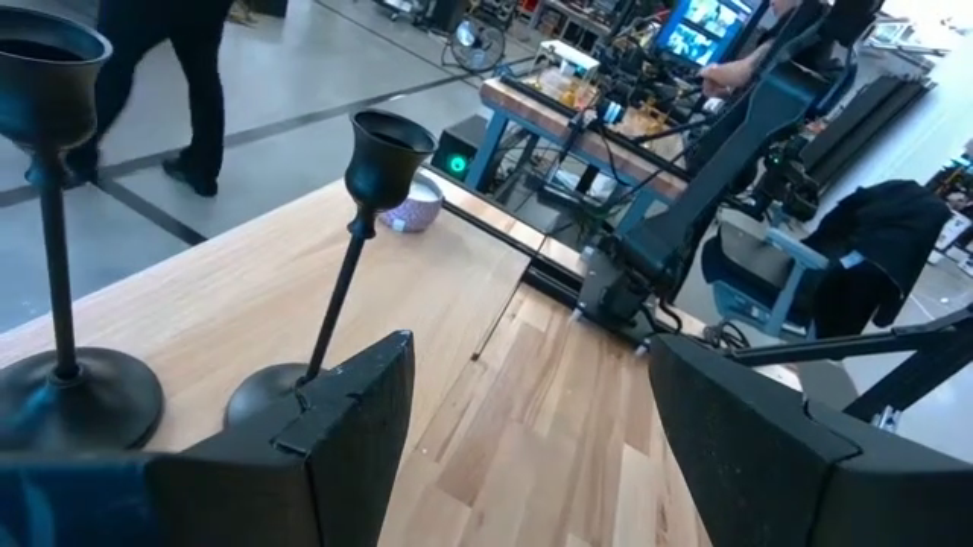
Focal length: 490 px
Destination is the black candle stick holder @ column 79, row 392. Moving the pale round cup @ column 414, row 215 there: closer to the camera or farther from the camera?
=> closer
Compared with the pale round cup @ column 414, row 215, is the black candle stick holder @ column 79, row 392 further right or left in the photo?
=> left
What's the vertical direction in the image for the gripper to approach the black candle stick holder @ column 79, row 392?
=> down
